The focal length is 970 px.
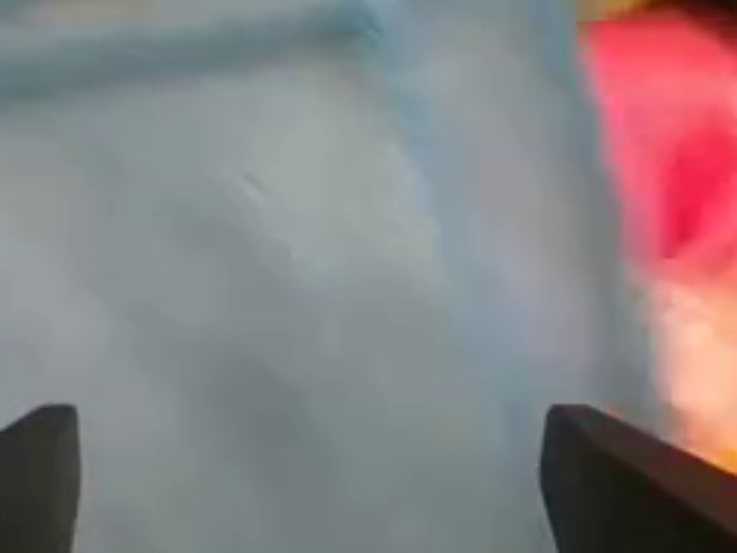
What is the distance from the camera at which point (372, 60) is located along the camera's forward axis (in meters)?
0.159

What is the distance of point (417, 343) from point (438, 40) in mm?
51

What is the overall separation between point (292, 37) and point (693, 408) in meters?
0.083

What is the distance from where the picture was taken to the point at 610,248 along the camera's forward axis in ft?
0.502

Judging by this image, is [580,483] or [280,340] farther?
[280,340]

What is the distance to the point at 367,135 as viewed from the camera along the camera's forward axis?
155 mm

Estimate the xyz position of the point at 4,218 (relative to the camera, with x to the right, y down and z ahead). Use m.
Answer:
(-0.053, -0.008, 0.135)

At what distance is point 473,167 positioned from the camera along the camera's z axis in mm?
156

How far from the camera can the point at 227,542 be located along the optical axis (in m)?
0.126

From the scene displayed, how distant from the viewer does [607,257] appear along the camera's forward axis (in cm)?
15.2

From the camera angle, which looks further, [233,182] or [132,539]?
[233,182]

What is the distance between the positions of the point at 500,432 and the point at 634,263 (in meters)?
0.034

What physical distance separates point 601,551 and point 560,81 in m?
0.085

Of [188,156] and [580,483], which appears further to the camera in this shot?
[188,156]

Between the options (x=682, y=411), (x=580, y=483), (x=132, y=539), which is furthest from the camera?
(x=682, y=411)

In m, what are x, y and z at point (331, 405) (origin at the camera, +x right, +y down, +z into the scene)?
(-0.006, 0.018, 0.139)

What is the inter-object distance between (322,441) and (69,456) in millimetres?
47

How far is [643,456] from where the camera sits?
0.312 ft

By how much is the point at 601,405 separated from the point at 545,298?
0.018 meters

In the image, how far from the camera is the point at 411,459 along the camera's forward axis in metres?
0.138

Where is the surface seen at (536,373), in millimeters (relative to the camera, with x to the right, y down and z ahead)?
(24, 14, 147)

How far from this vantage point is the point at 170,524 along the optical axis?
4.93 inches

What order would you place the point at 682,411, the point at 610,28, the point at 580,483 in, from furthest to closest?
1. the point at 610,28
2. the point at 682,411
3. the point at 580,483
